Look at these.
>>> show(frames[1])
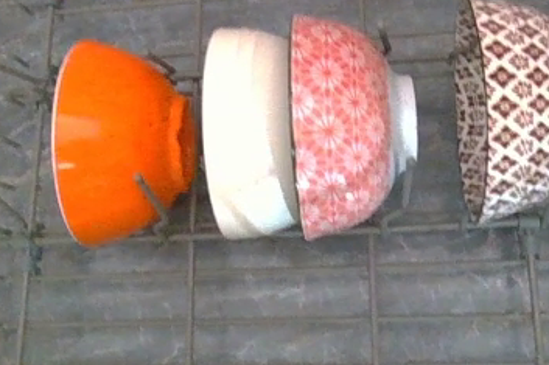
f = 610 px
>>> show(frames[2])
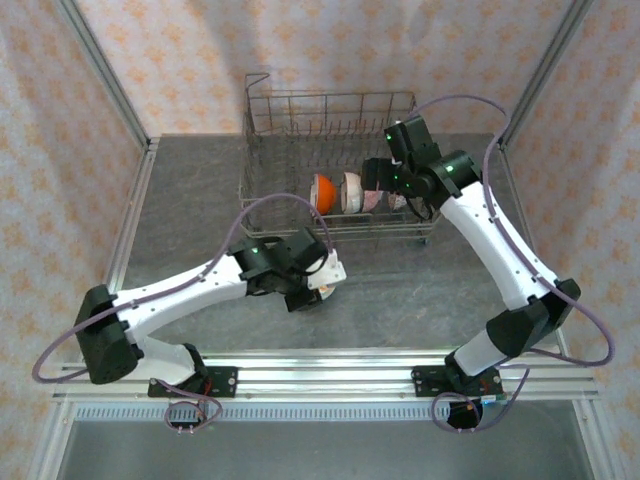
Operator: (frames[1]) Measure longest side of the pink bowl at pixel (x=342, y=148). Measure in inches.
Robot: I'd say 3.9 inches.
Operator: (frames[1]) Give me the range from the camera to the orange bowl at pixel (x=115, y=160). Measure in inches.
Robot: The camera is 12.0 inches from the orange bowl at pixel (x=115, y=160).
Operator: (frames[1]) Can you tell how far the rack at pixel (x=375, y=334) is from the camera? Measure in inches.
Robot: I'd estimate 14.5 inches.
